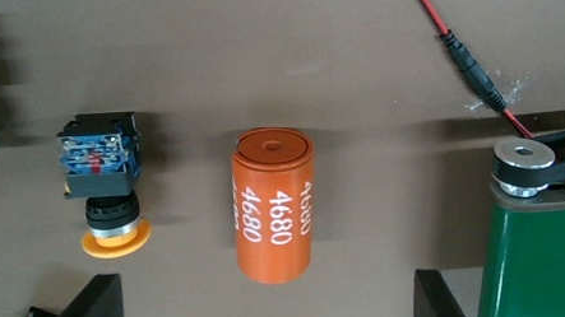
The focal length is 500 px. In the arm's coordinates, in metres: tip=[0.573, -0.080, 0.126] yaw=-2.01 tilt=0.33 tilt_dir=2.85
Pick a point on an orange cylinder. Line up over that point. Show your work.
Orange cylinder: at (271, 157)
Where the gripper would land: (271, 110)
Offset right in the image ≈ -0.001 m
Offset up in the image ≈ -0.012 m
Image right, in the arm's axes = (cos(yaw), sin(yaw)) = (cos(-2.01), sin(-2.01)) = (-0.425, -0.905)
Image up, in the arm's axes = (-sin(yaw), cos(yaw)) = (0.905, -0.425)
Move = offset right × image right + offset up × image up = -0.001 × (-0.425, -0.905) + (-0.012) × (0.905, -0.425) = (-0.010, 0.006) m
Goal = tip + move = (0.573, -0.080) + (-0.010, 0.006) = (0.563, -0.074) m
Distance to move = √((-0.010)² + 0.006²) = 0.012 m
Lined up before moving (within 0.02 m)? 0.012 < 0.02, so yes
